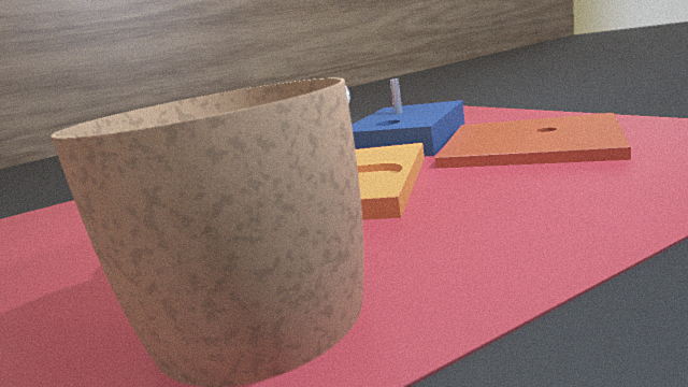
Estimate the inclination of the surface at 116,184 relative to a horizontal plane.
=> 89 deg
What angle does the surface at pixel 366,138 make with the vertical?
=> 0 deg
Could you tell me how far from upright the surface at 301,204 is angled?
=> 2 deg
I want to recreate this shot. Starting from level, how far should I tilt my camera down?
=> 18 deg
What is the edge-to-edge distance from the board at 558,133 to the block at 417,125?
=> 6 millimetres
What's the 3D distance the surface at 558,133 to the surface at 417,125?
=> 104 millimetres
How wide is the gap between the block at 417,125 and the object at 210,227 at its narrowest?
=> 175 millimetres
